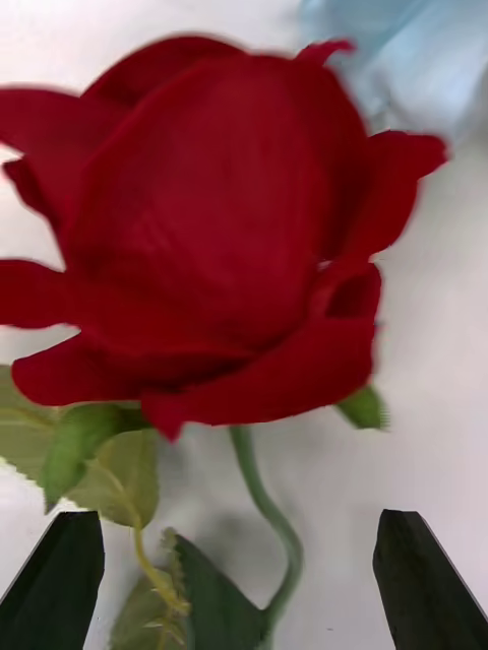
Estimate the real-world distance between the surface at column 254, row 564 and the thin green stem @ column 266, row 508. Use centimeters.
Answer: 1.9 cm
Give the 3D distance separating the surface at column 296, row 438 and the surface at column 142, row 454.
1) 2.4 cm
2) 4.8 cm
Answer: 2
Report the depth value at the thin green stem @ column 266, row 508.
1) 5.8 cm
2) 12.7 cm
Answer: 2
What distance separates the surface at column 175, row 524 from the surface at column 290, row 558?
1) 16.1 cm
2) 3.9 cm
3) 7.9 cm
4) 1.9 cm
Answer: 2
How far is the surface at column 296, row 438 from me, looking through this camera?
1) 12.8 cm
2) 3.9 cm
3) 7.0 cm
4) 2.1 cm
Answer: 1
